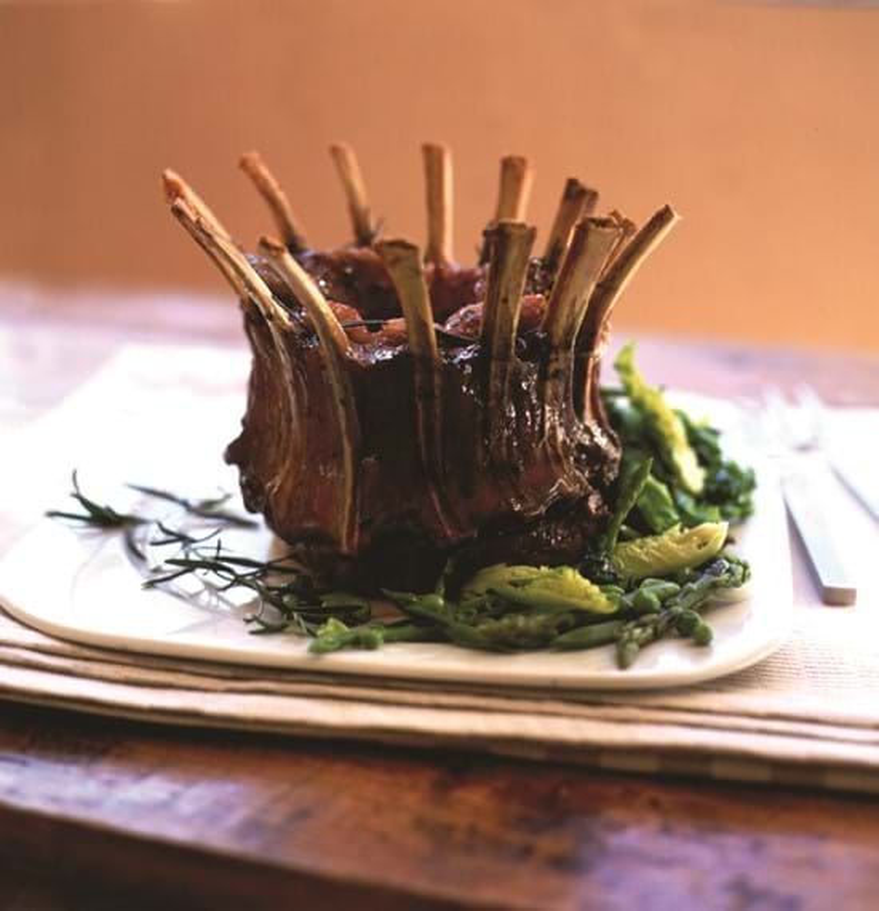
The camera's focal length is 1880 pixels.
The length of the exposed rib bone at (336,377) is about 0.126 m.
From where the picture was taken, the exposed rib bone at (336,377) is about 0.757 m away.
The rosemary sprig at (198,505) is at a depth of 0.893 m.
